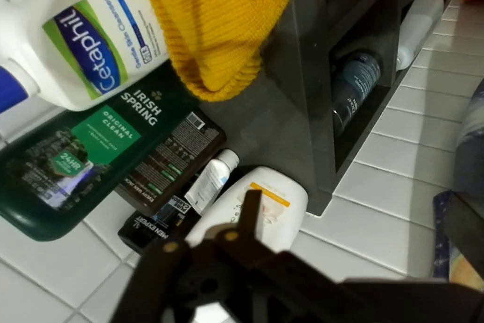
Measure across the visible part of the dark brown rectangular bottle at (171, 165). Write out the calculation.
True size: about 14.0 cm
Endpoints: (132, 205), (213, 123)
Size in pixels = sqrt((213 - 132)^2 + (205 - 123)^2) = 115 px
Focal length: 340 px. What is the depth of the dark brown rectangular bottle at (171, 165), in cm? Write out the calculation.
Depth = focal length * true size / size in pixels = 340 * 14.0 / 115 = 41.4 cm
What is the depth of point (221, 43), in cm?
26.1
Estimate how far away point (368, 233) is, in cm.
45.4
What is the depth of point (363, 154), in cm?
56.4
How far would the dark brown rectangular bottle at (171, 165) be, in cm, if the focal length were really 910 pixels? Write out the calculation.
Depth = focal length * true size / size in pixels = 910 * 14.0 / 115 = 110.8 cm
